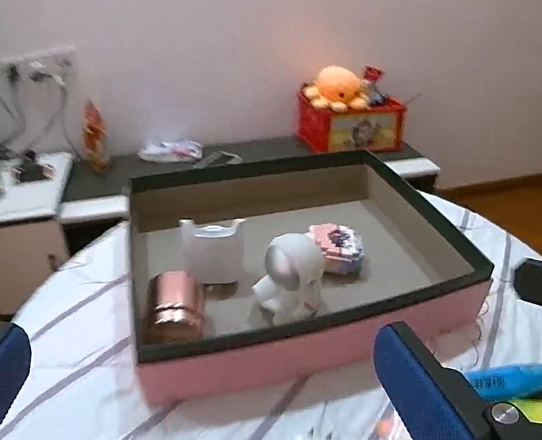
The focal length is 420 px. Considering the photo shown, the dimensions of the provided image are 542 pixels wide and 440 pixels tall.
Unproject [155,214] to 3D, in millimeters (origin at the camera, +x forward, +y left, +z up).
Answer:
(435, 123, 6)

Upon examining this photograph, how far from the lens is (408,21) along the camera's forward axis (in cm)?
140.5

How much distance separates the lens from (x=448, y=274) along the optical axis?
36.0cm

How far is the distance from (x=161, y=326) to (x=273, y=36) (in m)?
1.23

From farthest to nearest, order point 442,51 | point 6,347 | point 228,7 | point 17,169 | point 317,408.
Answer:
point 442,51, point 228,7, point 17,169, point 317,408, point 6,347

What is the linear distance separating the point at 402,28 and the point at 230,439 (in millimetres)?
1544

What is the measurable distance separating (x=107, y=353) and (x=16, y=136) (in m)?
1.19

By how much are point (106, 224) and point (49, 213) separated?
160mm

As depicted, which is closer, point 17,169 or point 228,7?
point 17,169

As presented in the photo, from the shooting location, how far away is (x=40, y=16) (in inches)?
40.13

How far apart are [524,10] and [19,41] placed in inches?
82.47

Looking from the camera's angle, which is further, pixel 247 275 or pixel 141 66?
pixel 141 66

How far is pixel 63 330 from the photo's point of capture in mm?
305

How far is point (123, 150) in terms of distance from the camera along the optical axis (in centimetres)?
133.9

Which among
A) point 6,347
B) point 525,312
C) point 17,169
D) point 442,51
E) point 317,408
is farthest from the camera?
point 442,51

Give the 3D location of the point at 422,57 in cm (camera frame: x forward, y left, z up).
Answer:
(150.1, -62.5, 62.8)

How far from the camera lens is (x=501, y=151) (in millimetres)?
1903

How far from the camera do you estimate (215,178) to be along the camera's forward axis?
0.44 metres

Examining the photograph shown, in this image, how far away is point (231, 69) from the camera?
1.31 metres

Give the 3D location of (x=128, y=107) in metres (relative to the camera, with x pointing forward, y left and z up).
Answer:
(1.270, 0.456, 0.368)

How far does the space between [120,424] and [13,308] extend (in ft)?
3.65

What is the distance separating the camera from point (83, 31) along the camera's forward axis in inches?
42.97

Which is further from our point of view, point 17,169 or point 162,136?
point 162,136
